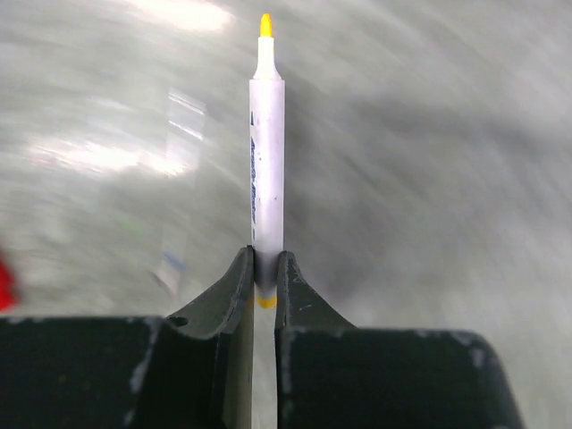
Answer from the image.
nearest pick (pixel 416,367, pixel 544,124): Pixel 416,367.
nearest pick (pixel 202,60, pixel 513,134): Pixel 202,60.
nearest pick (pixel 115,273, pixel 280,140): Pixel 280,140.
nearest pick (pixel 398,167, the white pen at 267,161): The white pen at 267,161.
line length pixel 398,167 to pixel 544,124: 72 mm.
